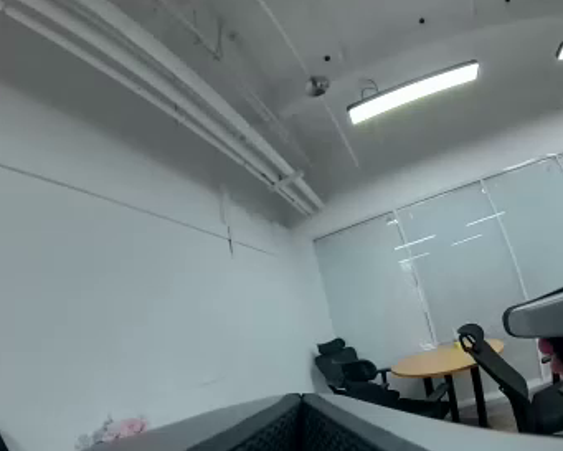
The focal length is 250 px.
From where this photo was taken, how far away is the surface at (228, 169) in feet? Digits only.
8.5
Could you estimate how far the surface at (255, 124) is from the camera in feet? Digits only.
9.3
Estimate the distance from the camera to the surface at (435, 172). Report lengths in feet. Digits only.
9.2
